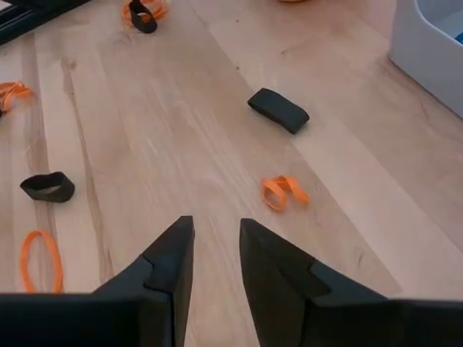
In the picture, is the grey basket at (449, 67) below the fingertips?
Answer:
No.
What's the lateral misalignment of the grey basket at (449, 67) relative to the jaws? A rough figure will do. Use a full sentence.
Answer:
To line the gripper up with the grey basket at (449, 67), it needs to move 18 centimeters right.
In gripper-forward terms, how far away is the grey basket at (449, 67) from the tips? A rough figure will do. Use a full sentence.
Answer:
The forward offset of the grey basket at (449, 67) from the gripper's fingertips along the approach axis is 15 centimeters.
